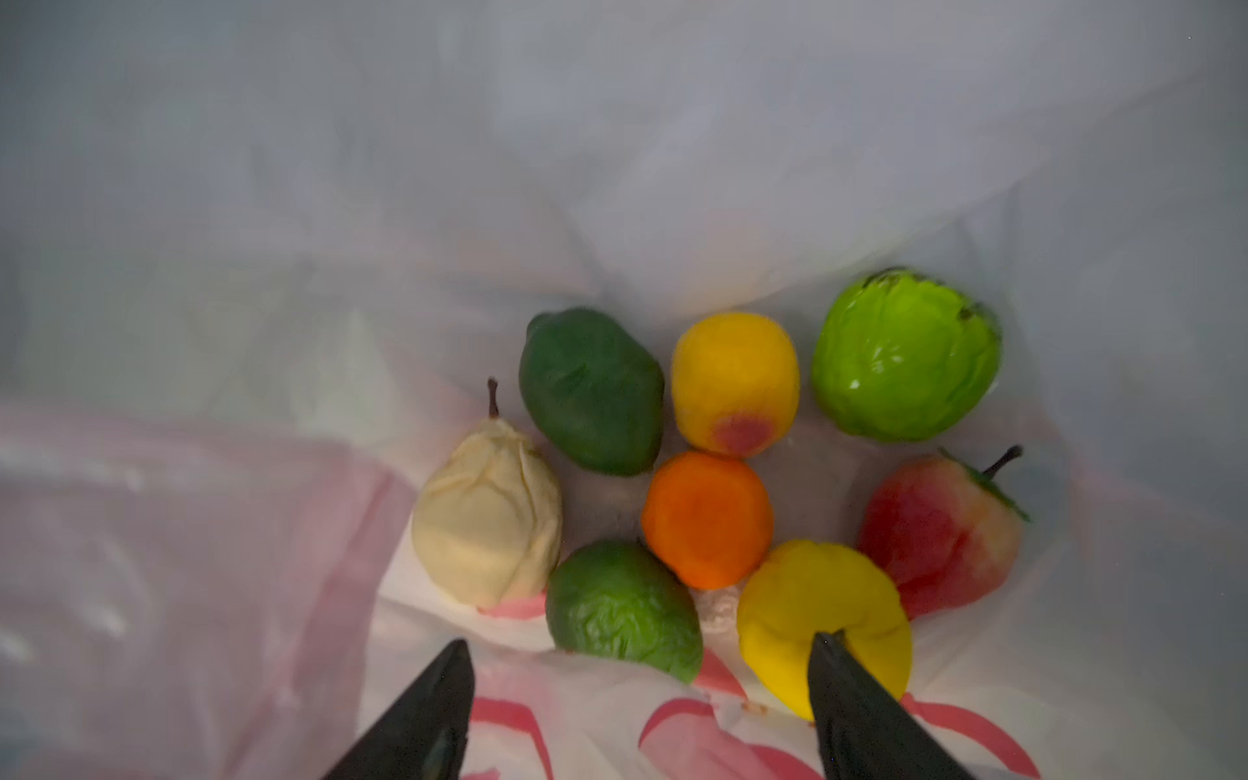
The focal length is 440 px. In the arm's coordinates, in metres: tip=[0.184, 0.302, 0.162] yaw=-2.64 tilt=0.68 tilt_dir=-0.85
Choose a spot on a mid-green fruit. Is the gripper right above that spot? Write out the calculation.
Mid-green fruit: pixel (622, 609)
Going straight down, the gripper lands at: (670, 572)
Offset right in the picture ≈ -0.021 m
Offset up in the picture ≈ -0.013 m
Picture right, in the arm's axes = (cos(yaw), sin(yaw)) = (cos(-2.64), sin(-2.64)) = (-0.877, -0.481)
Picture up, in the arm's axes = (-sin(yaw), cos(yaw)) = (0.481, -0.877)
Move = offset right × picture right + offset up × picture up = -0.021 × (-0.877, -0.481) + (-0.013) × (0.481, -0.877) = (0.012, 0.022) m
Target = tip + move = (0.184, 0.302) + (0.012, 0.022) = (0.196, 0.324) m
Distance to move = √(0.012² + 0.022²) = 0.025 m
Lined up (within 0.02 m)? 0.025 ≥ 0.02, so no
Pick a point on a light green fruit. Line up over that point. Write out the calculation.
Light green fruit: pixel (905, 355)
Going straight down, the gripper lands at: (670, 572)
Offset right in the picture ≈ 0.101 m
Offset up in the picture ≈ 0.087 m
Picture right, in the arm's axes = (cos(yaw), sin(yaw)) = (cos(-2.64), sin(-2.64)) = (-0.877, -0.481)
Picture up, in the arm's axes = (-sin(yaw), cos(yaw)) = (0.481, -0.877)
Move = offset right × picture right + offset up × picture up = 0.101 × (-0.877, -0.481) + 0.087 × (0.481, -0.877) = (-0.047, -0.125) m
Target = tip + move = (0.184, 0.302) + (-0.047, -0.125) = (0.137, 0.177) m
Distance to move = √((-0.047)² + (-0.125)²) = 0.134 m
Already lined up (within 0.02 m)? 0.134 ≥ 0.02, so no
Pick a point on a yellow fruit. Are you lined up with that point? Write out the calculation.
Yellow fruit: pixel (823, 602)
Going straight down, the gripper lands at: (670, 572)
Offset right in the picture ≈ 0.062 m
Offset up in the picture ≈ -0.007 m
Picture right, in the arm's axes = (cos(yaw), sin(yaw)) = (cos(-2.64), sin(-2.64)) = (-0.877, -0.481)
Picture up, in the arm's axes = (-sin(yaw), cos(yaw)) = (0.481, -0.877)
Move = offset right × picture right + offset up × picture up = 0.062 × (-0.877, -0.481) + (-0.007) × (0.481, -0.877) = (-0.058, -0.024) m
Target = tip + move = (0.184, 0.302) + (-0.058, -0.024) = (0.126, 0.278) m
Distance to move = √((-0.058)² + (-0.024)²) = 0.063 m
Lined up (within 0.02 m)? 0.063 ≥ 0.02, so no
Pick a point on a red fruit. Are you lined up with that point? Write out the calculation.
Red fruit: pixel (940, 528)
Going straight down, the gripper lands at: (670, 572)
Offset right in the picture ≈ 0.117 m
Offset up in the picture ≈ 0.020 m
Picture right, in the arm's axes = (cos(yaw), sin(yaw)) = (cos(-2.64), sin(-2.64)) = (-0.877, -0.481)
Picture up, in the arm's axes = (-sin(yaw), cos(yaw)) = (0.481, -0.877)
Move = offset right × picture right + offset up × picture up = 0.117 × (-0.877, -0.481) + 0.020 × (0.481, -0.877) = (-0.093, -0.074) m
Target = tip + move = (0.184, 0.302) + (-0.093, -0.074) = (0.091, 0.228) m
Distance to move = √((-0.093)² + (-0.074)²) = 0.119 m
Lined up (within 0.02 m)? 0.119 ≥ 0.02, so no
